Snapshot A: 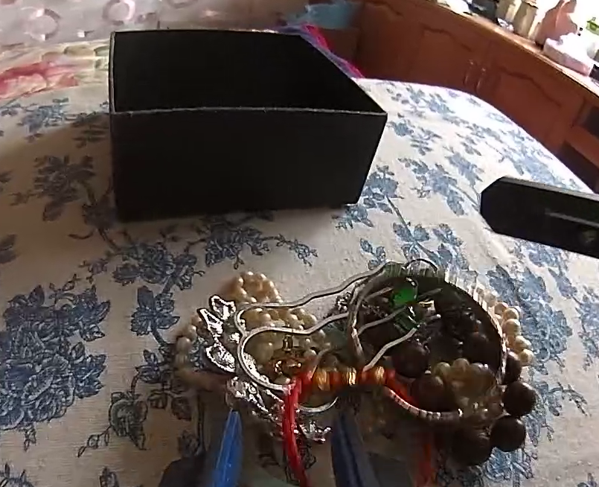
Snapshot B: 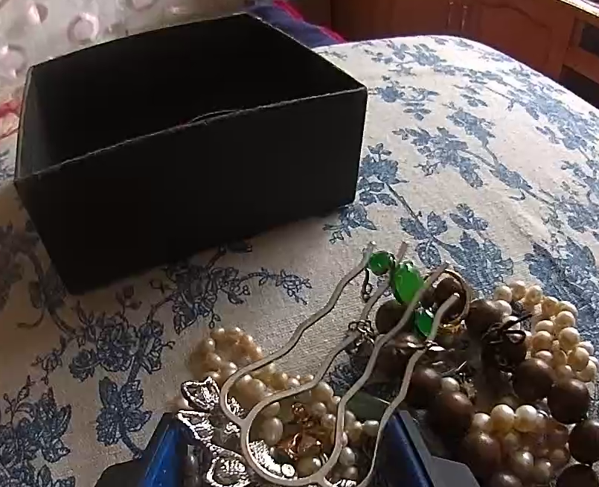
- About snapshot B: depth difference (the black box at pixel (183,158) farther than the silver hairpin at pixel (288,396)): 2.7cm.
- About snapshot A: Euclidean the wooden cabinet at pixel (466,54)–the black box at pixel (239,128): 151.2cm.
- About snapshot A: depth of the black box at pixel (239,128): 19.1cm.
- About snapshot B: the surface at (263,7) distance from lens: 135.0cm.
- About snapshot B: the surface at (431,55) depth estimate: 35.8cm.
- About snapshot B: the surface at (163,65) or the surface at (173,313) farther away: The surface at (163,65).
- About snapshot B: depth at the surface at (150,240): 16.3cm.
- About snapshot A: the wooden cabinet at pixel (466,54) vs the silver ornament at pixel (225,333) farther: The wooden cabinet.
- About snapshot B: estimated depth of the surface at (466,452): 10.8cm.
